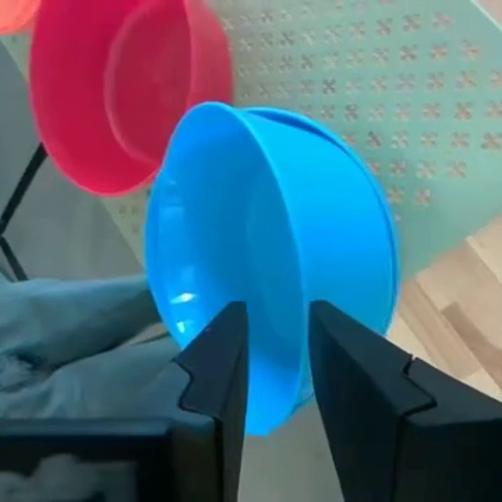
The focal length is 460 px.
To aim directly at the red bowl at (130, 57), the end effector must shift, in its own camera frame, up.
To aim directly at the perforated green plate at (406, 70), the end effector must shift, in its own camera frame, up.
Looking down the gripper's axis, the fingertips are behind the blue bowl at (221, 243) by 10 centimeters.
The left-right offset of the blue bowl at (221, 243) with respect to the end effector is 2 centimeters left.
Depth-wise, along the approach, the red bowl at (130, 57) lies in front of the fingers by 19 centimeters.
Measured left/right from the fingertips, the red bowl at (130, 57) sits 8 centimeters left.
